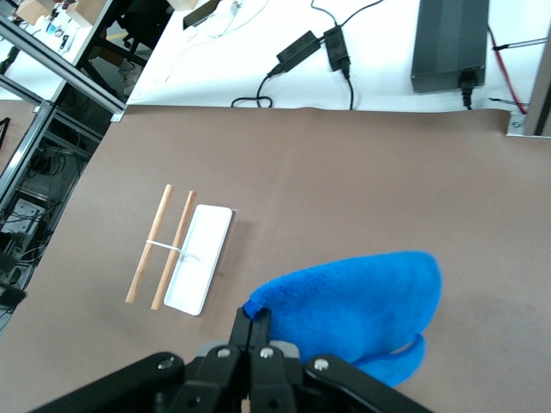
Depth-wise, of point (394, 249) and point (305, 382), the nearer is point (305, 382).
